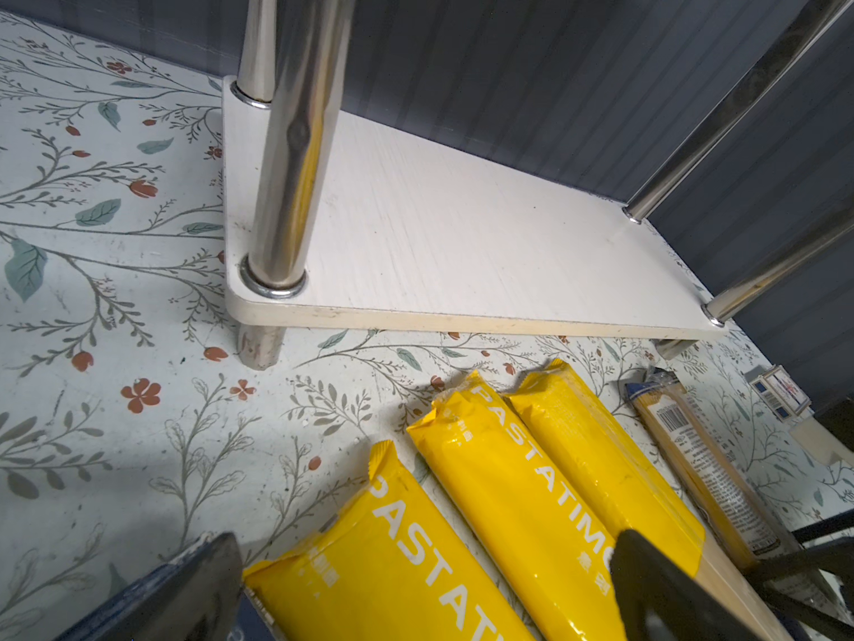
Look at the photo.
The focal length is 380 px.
- Which is the closer one to the gripper tips, the yellow PASTATIME bag at (547,540) or the outermost yellow bag at (573,426)?
- The yellow PASTATIME bag is the closer one.
